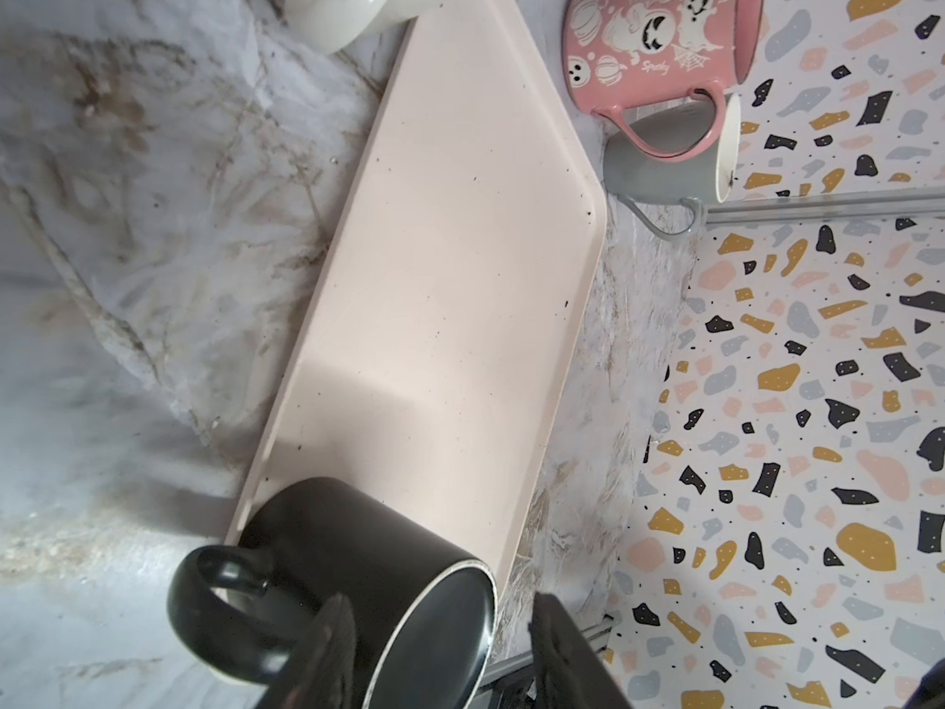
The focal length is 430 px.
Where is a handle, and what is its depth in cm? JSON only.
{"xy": [246, 647], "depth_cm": 12.5}
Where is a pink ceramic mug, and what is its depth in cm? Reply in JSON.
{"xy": [658, 40], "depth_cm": 28.9}
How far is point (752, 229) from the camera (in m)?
0.786
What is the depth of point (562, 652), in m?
0.074
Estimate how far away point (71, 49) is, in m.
0.132
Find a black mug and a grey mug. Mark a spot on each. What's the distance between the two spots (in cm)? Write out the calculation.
Black mug: pixel (325, 544), depth ≈ 17.5 cm
Grey mug: pixel (692, 183), depth ≈ 37.2 cm
Offset in the image plane ≈ 34.7 cm
Depth offset = 37.2 - 17.5 = 19.7 cm
Straight-line distance = √(offset in the image plane² + depth offset²) = √(34.7² + 19.7²) = 39.9 cm
